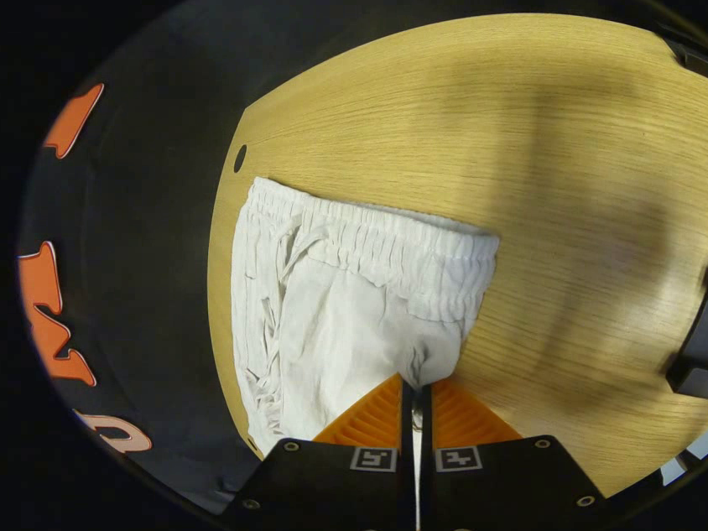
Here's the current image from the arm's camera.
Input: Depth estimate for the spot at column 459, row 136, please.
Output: roughly 0.122 metres
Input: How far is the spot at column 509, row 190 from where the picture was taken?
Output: roughly 0.103 metres
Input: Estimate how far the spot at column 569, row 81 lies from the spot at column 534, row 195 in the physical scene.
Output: roughly 0.080 metres
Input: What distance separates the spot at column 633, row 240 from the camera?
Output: roughly 0.061 metres
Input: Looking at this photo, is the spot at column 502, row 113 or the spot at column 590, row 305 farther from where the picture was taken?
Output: the spot at column 502, row 113
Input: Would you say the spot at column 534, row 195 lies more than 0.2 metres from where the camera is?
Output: no
